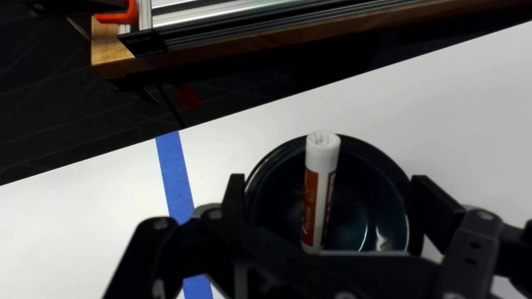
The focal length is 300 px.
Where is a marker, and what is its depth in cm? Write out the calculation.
Position in the image: (318, 199)
Endpoints: (303, 191), (331, 194)
Size in the image = √((331 − 303)² + (194 − 191)²) = 28 px
Real size ≈ 1.7 cm
Depth = focal length × real size ÷ size in the image = 300 × 1.7 ÷ 28 = 18.2 cm
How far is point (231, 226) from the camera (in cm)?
10.8
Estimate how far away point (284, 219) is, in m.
0.217
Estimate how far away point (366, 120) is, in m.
0.277
